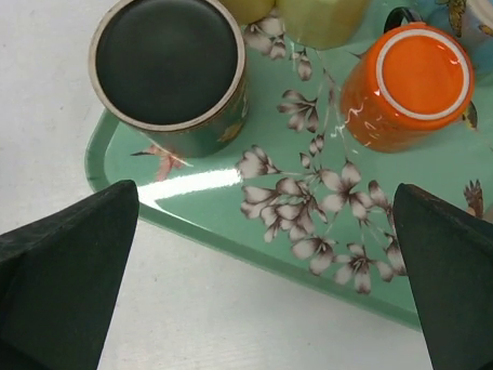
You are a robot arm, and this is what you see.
- In normalised coordinates running from -1 at the right edge to +1 at the left edge, is the dark mug at 165,57's horizontal coordinate positive or negative?
- Positive.
- If a flashlight at the orange mug at 409,87 were aimed straight at the dark mug at 165,57, which way across the photo would its beam point, right or left?
- Left.
- To approach the orange mug at 409,87 from its side facing away from the gripper, should you come in from the left or right, in the camera's view?
- Right.
